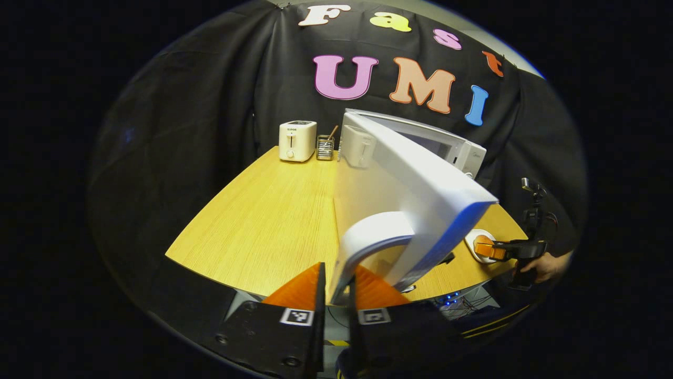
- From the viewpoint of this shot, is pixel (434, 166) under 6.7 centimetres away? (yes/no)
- No
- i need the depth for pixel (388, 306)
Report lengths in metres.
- Roughly 0.073 metres
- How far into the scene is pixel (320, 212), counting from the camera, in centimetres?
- Roughly 37.9 centimetres
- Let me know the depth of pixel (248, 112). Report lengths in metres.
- Roughly 0.675 metres
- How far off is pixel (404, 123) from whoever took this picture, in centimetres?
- Roughly 34.1 centimetres
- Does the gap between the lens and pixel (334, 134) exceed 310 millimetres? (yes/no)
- Yes
